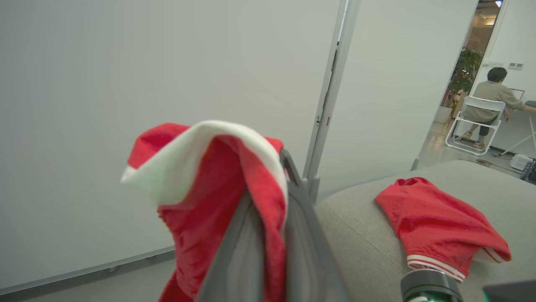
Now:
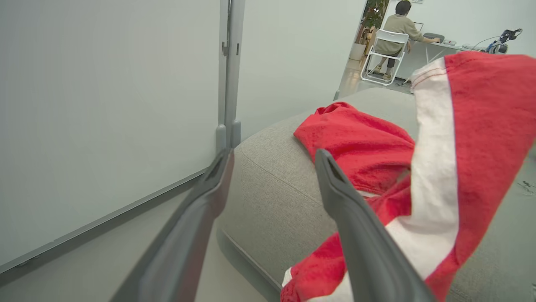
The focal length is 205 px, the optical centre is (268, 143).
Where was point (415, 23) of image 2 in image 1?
[514, 90]
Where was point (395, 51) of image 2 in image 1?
[488, 119]
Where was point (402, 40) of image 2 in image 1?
[497, 108]
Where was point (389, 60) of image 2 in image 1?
[482, 128]
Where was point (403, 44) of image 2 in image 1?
[499, 112]
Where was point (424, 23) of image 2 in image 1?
[525, 90]
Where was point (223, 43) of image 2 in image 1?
[318, 117]
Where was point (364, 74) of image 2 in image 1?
[450, 140]
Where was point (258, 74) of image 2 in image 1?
[340, 140]
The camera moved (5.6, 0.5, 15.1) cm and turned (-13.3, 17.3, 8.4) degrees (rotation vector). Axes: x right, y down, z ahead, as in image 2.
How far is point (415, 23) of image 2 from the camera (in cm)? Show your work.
Match in image 1: (514, 90)
Lens distortion: too large to triangulate
Depth by eye ≈ 314.2 cm
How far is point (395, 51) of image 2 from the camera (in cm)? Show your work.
Match in image 1: (488, 119)
Lens distortion: too large to triangulate
Depth by eye ≈ 289.0 cm
